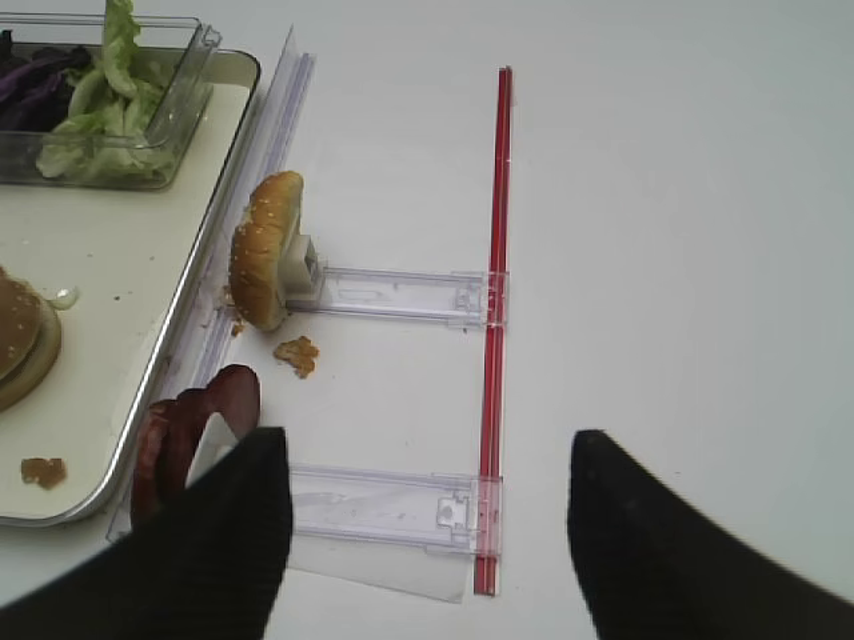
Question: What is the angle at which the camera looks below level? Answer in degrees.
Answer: 57

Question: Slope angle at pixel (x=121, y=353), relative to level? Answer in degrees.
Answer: 1

